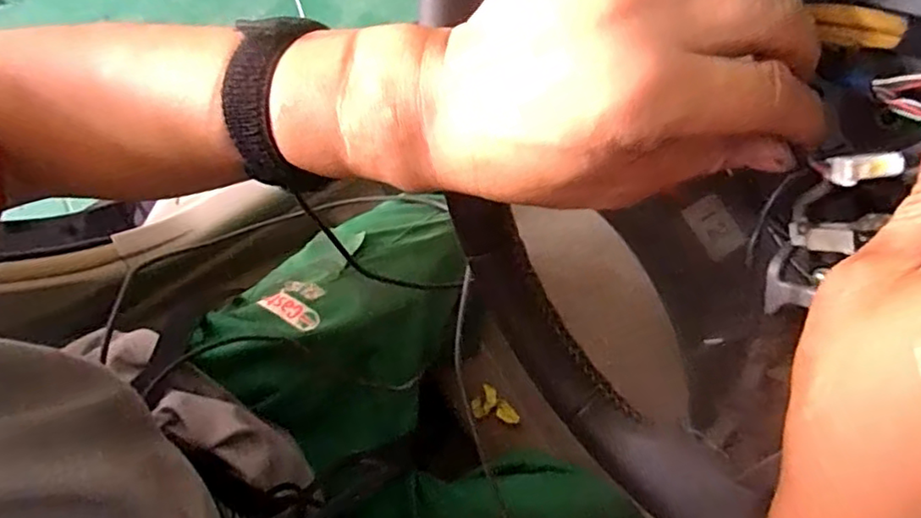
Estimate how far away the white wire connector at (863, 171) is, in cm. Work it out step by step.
Opposite edges: (822, 174), (906, 165)
Physical span ≈ 2.7 cm
Span in pixels = sqrt((906 - 822)^2 + (174 - 165)^2) = 84 px
Focal length ≈ 610 px
Depth = focal length * physical span / span in pixels = 610 * 2.7 / 84 = 19.6 cm
